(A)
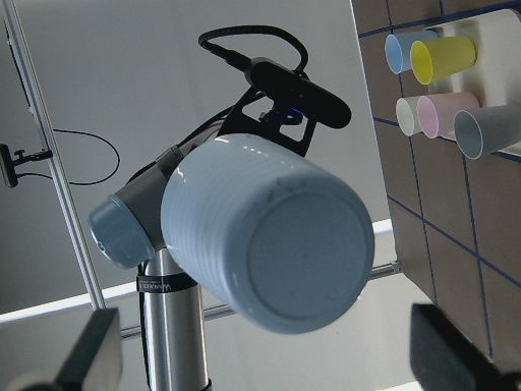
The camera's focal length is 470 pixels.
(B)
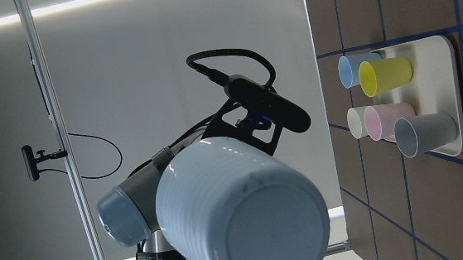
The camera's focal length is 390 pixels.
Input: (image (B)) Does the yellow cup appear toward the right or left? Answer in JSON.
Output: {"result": "right"}
